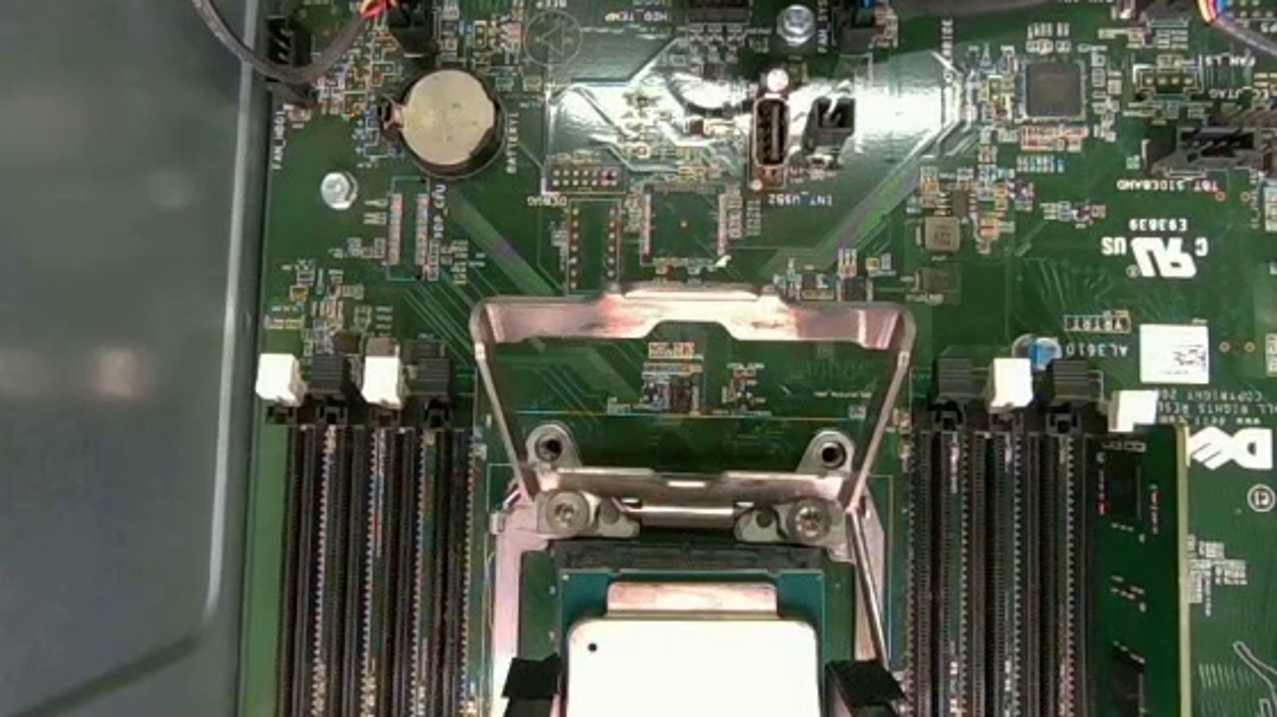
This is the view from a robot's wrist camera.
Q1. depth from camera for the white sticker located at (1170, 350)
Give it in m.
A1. Approx. 0.175 meters

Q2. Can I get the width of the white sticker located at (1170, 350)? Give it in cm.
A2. Approx. 1.3 centimeters

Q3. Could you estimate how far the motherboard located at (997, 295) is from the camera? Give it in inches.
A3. Approx. 7.0 inches

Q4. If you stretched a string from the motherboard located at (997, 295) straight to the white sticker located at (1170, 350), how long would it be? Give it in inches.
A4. Approx. 1.4 inches

